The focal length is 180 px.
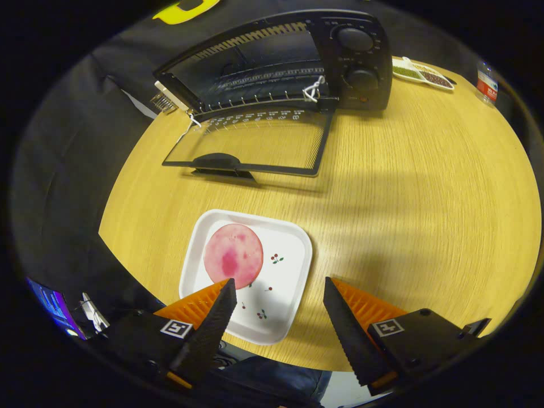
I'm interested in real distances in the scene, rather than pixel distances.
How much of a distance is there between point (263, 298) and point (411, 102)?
370 millimetres

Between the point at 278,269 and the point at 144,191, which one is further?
the point at 144,191

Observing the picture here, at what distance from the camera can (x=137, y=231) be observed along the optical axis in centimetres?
30.7

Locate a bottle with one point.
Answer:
[487,82]

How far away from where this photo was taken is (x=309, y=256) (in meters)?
0.16

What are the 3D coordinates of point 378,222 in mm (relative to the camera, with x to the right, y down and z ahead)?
(102, 20, 153)

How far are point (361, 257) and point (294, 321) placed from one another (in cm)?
10.2

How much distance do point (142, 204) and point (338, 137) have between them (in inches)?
15.73

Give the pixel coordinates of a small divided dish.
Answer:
(423, 72)

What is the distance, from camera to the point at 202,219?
0.719ft

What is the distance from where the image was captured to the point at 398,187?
0.505ft

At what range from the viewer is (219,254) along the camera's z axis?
20.3 cm

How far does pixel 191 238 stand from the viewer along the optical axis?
214 mm

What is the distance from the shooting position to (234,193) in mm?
230

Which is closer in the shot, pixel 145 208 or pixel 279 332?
pixel 279 332

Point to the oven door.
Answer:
[250, 141]

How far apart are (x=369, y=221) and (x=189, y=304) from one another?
171 millimetres

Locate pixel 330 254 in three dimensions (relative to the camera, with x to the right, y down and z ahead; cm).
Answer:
(5.5, 5.5, 16.2)

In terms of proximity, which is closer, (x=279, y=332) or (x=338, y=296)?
(x=338, y=296)

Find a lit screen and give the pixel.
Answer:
[51,303]

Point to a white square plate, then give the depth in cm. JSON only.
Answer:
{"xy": [284, 272], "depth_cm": 17.2}

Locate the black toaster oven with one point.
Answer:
(278, 62)

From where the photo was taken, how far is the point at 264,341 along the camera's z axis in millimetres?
143
